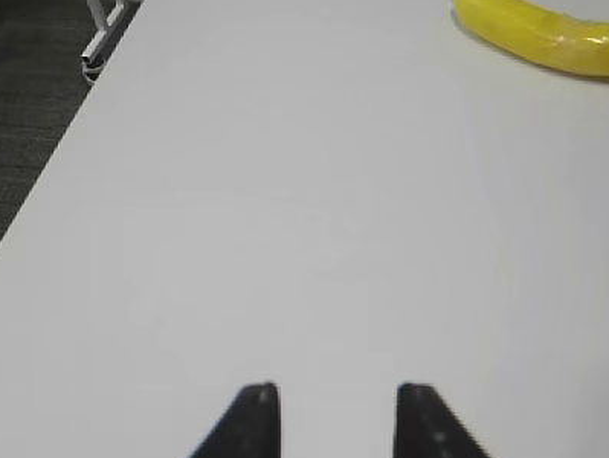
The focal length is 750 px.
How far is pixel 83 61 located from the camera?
5.244 feet

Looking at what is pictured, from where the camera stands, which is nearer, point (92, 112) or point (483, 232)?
point (483, 232)

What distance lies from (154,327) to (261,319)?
57 millimetres

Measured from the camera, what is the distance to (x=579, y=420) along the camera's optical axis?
33.7 centimetres

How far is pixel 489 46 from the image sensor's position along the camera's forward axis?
1.666 feet

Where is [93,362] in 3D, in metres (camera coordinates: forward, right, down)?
(0.388, -0.108, 0.069)

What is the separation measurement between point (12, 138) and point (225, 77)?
3.934ft

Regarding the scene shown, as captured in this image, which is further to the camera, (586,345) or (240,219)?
(240,219)

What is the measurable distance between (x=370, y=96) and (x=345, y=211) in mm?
99

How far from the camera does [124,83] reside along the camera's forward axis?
20.89 inches

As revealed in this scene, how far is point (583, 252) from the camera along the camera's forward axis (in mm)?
393

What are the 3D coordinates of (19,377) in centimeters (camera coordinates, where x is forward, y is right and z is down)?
(39.0, -14.6, 7.6)

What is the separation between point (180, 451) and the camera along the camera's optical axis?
34.9 cm

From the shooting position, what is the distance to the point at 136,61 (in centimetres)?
54.5

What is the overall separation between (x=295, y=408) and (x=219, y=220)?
0.426ft

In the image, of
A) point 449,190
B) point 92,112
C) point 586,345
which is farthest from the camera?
point 92,112

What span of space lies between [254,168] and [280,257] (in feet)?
0.239

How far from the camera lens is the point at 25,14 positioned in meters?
1.868

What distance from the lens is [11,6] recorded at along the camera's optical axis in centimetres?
189.7

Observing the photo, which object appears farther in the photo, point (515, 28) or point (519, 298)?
point (515, 28)

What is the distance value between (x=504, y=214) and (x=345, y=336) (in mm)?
116

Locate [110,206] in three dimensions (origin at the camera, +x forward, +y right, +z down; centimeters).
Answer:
(45.6, -11.7, -1.3)

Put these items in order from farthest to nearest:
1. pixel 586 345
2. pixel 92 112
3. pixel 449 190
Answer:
pixel 92 112, pixel 449 190, pixel 586 345
